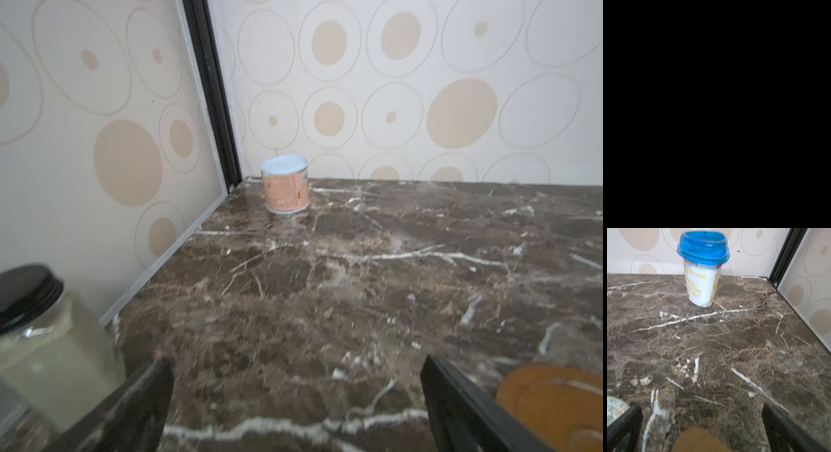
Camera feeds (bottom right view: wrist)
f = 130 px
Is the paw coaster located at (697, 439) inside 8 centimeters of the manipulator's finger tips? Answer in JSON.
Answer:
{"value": true}
